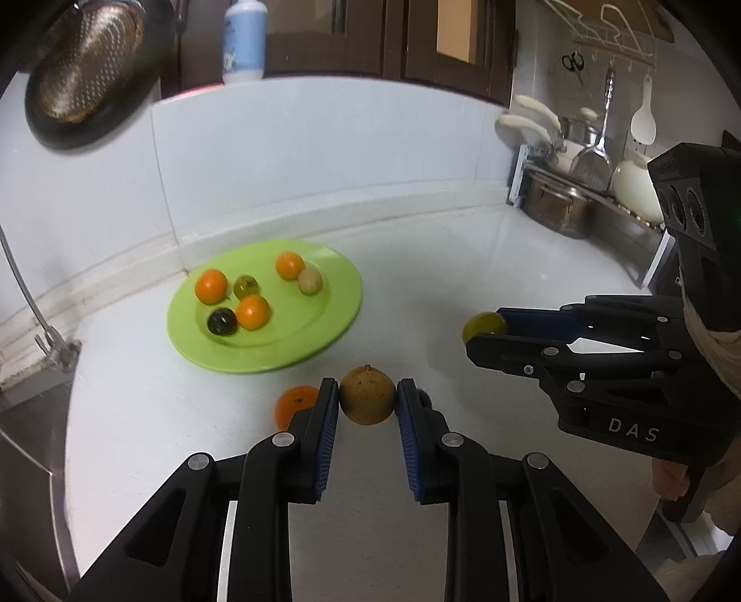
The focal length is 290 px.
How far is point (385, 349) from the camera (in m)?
0.26
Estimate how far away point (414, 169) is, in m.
0.46
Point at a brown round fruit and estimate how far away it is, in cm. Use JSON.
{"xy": [367, 401], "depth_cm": 11.2}
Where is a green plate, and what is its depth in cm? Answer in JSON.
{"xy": [320, 324], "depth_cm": 26.2}
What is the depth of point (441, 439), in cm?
7.9
